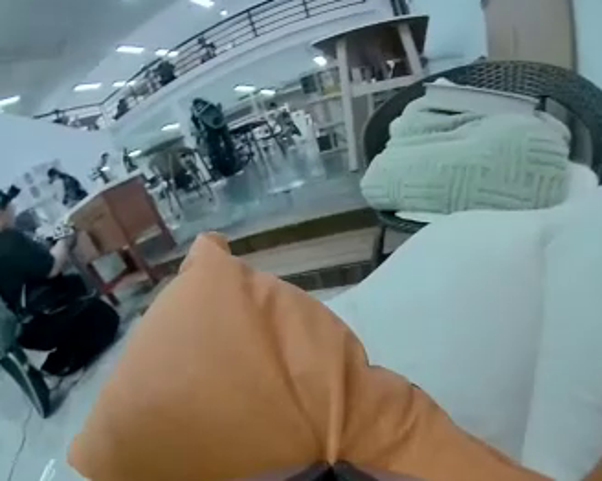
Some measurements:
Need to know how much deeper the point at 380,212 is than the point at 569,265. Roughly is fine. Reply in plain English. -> by 0.36 meters
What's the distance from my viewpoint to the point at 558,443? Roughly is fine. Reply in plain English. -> Looks like 0.17 meters.
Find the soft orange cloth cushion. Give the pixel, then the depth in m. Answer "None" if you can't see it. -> 232,379, 0.11 meters
